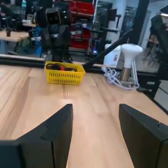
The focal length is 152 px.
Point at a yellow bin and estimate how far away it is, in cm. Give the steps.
Position in the image: (65, 76)
Endpoints: (45, 71), (84, 74)
Size in the image = √((84 − 45)² + (74 − 71)²) = 39 px
Physical size ≈ 14.6 cm
Distance from the camera = focal length × physical size ÷ size in the image = 152 × 14.6 ÷ 39 = 56.9 cm
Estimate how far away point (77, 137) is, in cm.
33.5
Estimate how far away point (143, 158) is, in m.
0.073
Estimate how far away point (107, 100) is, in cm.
52.3
